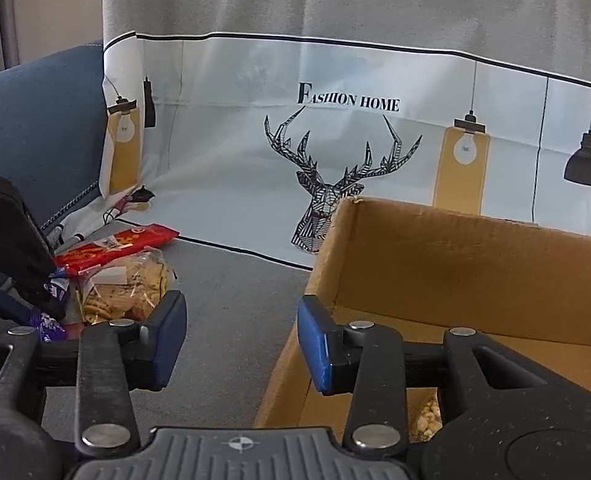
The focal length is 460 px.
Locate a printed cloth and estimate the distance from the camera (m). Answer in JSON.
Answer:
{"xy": [369, 153], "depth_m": 0.524}

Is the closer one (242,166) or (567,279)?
(567,279)

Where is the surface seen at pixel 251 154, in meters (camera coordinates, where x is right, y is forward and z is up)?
(-0.053, 0.542, 0.103)

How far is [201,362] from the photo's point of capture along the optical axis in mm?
344

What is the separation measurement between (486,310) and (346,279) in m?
0.115

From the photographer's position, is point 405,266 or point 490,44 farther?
point 490,44

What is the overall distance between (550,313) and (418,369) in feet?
0.977

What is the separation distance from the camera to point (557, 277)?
30.8 centimetres

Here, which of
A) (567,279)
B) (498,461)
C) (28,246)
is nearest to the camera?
(498,461)

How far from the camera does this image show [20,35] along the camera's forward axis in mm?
802

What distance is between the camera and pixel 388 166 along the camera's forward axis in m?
0.526

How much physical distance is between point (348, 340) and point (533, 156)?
0.503 meters

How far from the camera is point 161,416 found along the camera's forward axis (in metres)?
0.297

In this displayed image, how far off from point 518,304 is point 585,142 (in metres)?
0.296

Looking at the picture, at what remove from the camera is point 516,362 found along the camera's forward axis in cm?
7.9

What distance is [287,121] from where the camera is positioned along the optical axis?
0.536m

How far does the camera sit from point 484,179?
1.685ft

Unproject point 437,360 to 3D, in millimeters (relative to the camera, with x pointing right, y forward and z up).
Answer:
(30, 91, -26)
